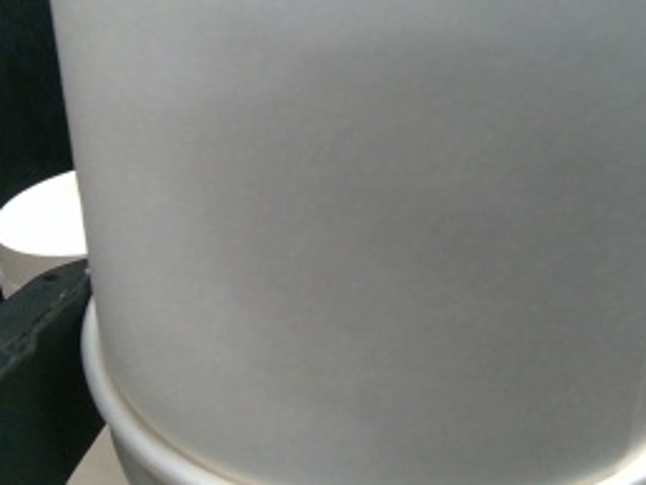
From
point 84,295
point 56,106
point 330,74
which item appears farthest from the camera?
point 56,106

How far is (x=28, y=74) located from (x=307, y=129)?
4.066 feet

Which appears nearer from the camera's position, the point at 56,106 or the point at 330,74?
the point at 330,74

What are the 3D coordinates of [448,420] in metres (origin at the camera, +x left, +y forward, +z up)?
(-0.010, 0.042, -0.014)

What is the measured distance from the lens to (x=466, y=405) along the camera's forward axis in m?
0.04

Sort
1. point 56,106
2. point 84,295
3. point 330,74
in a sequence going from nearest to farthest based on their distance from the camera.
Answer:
point 330,74
point 84,295
point 56,106

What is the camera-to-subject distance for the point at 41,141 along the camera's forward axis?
45.02 inches

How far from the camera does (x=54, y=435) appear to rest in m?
0.07

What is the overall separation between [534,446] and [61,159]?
4.235 feet

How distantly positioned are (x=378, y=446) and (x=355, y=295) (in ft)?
0.04

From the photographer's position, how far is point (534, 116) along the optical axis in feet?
0.12

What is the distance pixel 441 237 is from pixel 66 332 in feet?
0.18

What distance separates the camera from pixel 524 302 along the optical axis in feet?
0.13

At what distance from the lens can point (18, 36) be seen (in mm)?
1046

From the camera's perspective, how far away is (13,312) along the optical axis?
0.07 meters

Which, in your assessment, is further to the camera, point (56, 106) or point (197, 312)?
point (56, 106)

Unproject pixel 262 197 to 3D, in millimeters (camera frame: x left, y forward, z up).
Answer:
(4, 39, 3)

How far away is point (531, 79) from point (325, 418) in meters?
0.03

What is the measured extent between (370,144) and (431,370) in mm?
18

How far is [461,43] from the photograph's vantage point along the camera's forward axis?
35 mm

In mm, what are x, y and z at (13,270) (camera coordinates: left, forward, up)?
(78, 139, -7)

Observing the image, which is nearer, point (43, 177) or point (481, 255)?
point (481, 255)

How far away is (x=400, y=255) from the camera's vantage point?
1.52 inches
